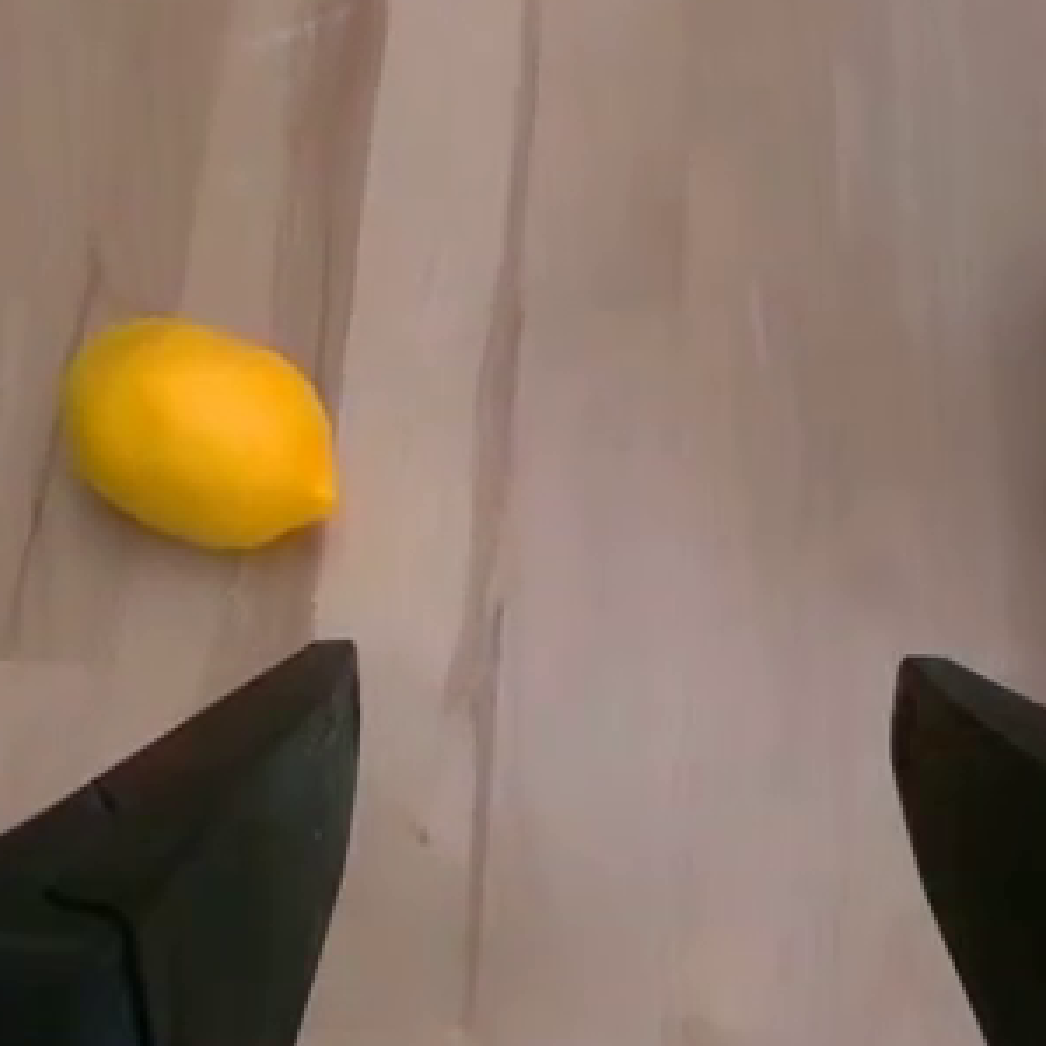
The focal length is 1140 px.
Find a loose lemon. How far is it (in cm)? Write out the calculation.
Location: (204, 435)
Edge pixels: (63, 389), (339, 481)
Size in pixels = sqrt((339 - 63)^2 + (481 - 389)^2) = 291 px
True size: about 6.6 cm
Distance from the camera = focal length * true size / size in pixels = 1140 * 6.6 / 291 = 25.9 cm
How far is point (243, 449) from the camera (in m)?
0.256
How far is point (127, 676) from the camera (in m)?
0.279
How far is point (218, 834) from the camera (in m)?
0.068
